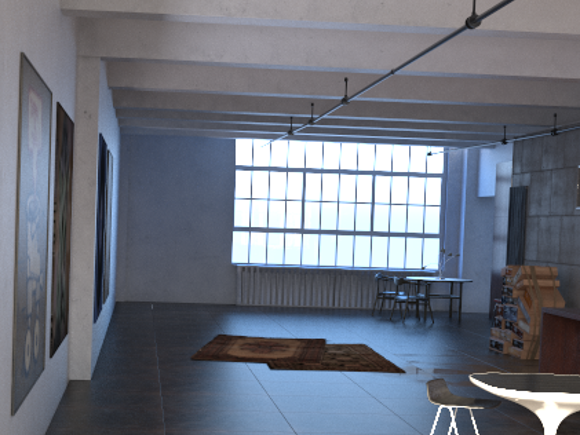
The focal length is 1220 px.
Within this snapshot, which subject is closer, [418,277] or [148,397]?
[148,397]

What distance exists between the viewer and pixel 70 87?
1178 cm

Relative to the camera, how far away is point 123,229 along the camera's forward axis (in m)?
25.7

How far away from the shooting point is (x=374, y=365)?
1540 cm

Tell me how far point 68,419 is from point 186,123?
1264 centimetres

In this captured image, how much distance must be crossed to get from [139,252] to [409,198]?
5998 millimetres

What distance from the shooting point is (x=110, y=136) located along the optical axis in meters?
18.0

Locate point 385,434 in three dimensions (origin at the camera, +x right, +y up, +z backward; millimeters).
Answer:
(811, -1854, -10366)

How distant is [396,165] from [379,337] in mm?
7965

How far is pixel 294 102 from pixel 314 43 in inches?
226

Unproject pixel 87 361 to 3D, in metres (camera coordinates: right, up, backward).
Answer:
(-2.19, -1.56, -13.05)

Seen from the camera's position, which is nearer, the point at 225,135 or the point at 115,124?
the point at 115,124

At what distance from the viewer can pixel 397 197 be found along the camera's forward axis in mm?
26817

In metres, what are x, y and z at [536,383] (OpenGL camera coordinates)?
(1.34, -0.90, -6.65)

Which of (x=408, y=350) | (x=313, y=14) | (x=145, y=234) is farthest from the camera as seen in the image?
(x=145, y=234)

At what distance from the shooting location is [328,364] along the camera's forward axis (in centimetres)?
1536

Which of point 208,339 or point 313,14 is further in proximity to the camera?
point 208,339

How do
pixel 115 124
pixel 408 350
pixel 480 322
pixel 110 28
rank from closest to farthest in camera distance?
pixel 110 28 → pixel 408 350 → pixel 115 124 → pixel 480 322

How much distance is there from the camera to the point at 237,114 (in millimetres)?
20721

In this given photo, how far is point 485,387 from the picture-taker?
650 centimetres

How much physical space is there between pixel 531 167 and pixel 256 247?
8371 millimetres

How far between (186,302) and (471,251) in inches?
246

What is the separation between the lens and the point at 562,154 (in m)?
18.1
